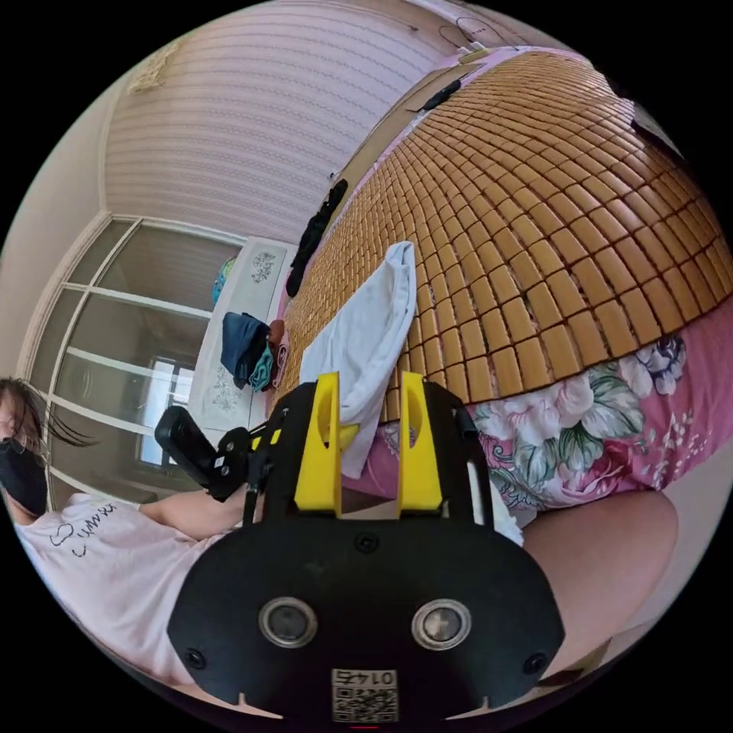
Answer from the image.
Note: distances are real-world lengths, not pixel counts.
What distance is there between pixel [205, 349] and pixel [468, 282]? Answer in a sentence.
=> Between pixel [205, 349] and pixel [468, 282], the distance is 5.3 feet.
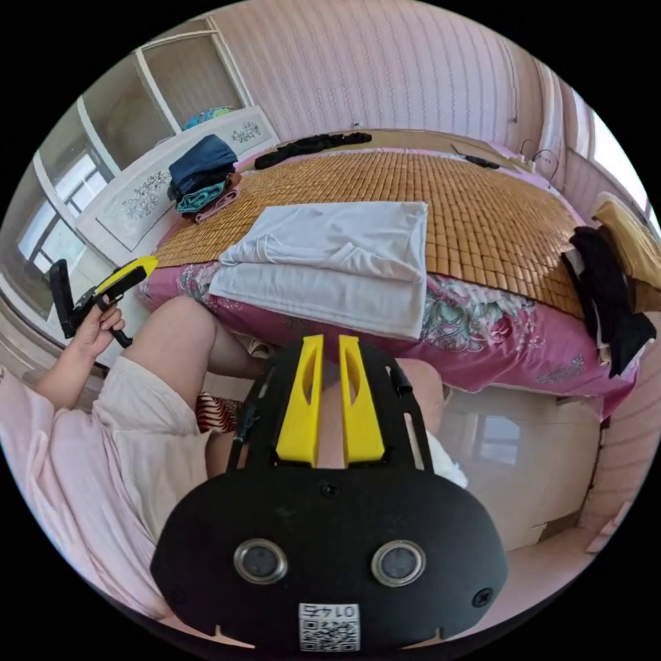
What distance is there between pixel [383, 463] and pixel [317, 305]? Answer in a sentence.
=> Between pixel [383, 463] and pixel [317, 305], the distance is 1.0 feet.
